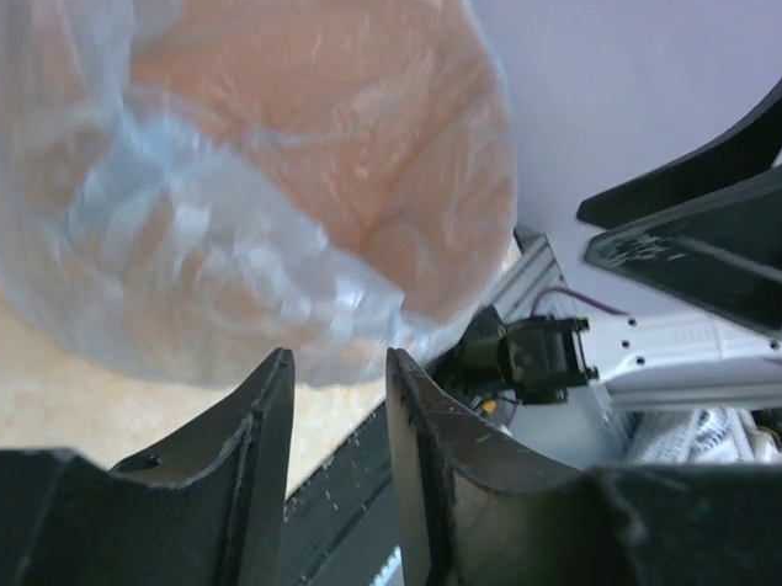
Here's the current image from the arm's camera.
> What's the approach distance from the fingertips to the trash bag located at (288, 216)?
5 centimeters
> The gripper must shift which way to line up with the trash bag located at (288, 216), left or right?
left
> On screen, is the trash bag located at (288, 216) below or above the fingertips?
above
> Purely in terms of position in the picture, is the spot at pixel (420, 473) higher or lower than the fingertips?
lower
